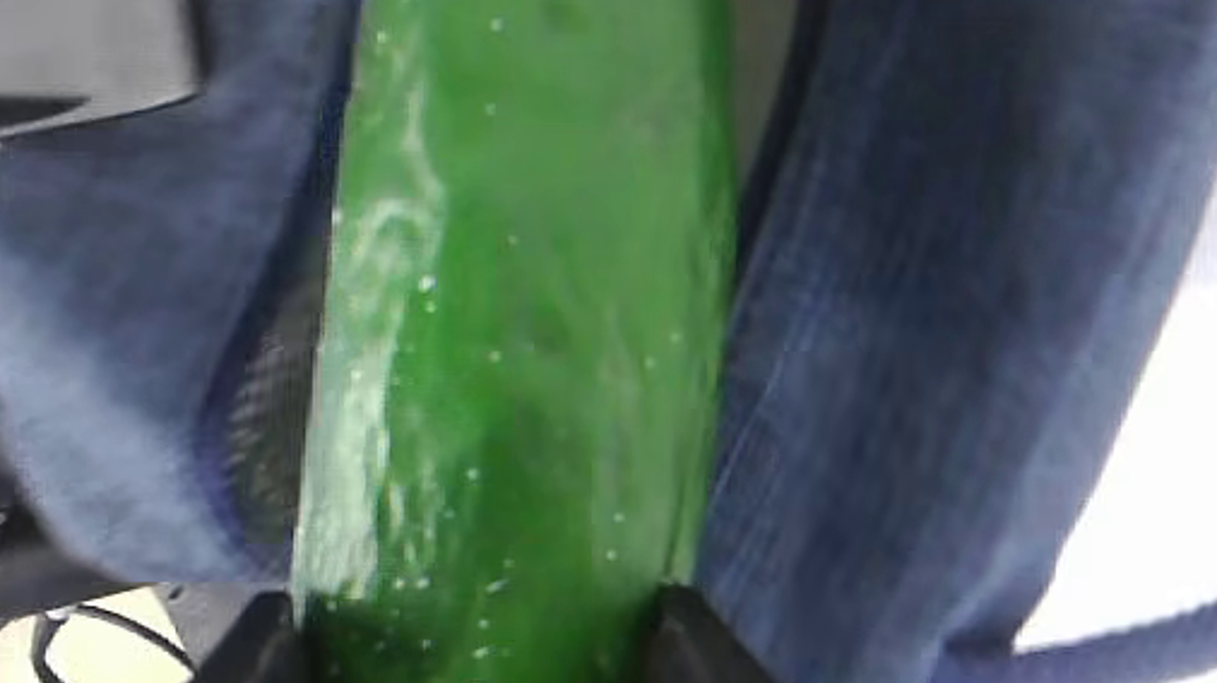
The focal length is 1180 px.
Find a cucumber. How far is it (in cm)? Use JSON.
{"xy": [515, 417], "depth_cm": 10.7}
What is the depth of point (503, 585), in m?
0.11
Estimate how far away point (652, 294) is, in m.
0.11
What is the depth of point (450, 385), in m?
0.11
